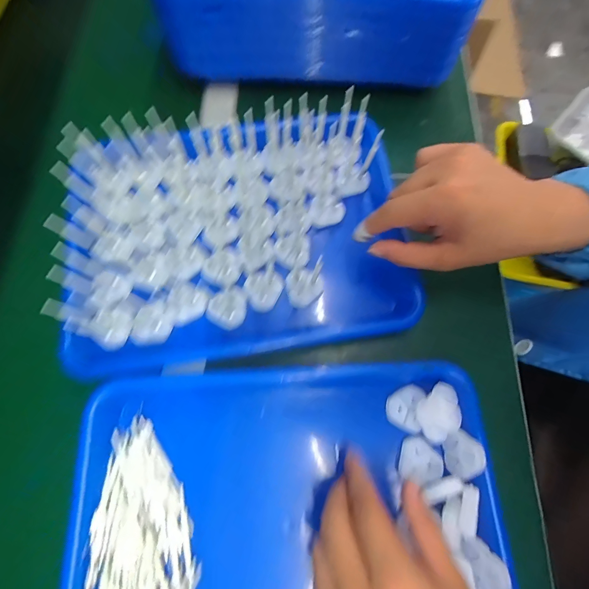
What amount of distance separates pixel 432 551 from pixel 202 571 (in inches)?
6.86

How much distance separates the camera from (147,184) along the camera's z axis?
0.327 m

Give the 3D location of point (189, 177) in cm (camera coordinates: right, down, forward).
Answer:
(-10.9, -12.2, 33.8)

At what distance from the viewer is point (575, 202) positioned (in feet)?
0.828

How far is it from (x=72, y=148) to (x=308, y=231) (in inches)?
9.09

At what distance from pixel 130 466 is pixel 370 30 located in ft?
1.541

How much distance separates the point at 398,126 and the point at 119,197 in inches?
13.48

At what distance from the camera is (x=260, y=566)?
0.261 metres

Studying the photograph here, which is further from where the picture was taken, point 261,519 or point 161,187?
point 161,187

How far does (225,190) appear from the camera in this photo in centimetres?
34.3

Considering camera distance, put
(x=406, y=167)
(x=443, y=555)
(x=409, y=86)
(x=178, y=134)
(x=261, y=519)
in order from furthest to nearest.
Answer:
(x=406, y=167)
(x=409, y=86)
(x=178, y=134)
(x=261, y=519)
(x=443, y=555)

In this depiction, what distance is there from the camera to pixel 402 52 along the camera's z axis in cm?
35.1

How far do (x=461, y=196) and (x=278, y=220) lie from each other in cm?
17.3

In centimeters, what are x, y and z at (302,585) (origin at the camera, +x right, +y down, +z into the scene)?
(0.7, 23.4, 26.0)

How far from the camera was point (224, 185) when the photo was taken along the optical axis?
342mm

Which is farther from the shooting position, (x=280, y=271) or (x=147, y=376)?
(x=280, y=271)

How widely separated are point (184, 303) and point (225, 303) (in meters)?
0.041

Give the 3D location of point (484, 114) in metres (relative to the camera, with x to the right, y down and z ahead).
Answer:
(0.676, -0.637, 1.149)

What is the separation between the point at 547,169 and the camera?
591mm

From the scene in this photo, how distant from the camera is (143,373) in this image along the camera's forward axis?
0.931 feet

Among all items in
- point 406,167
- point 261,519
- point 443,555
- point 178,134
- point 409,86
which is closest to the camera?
point 443,555

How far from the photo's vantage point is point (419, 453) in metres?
0.282
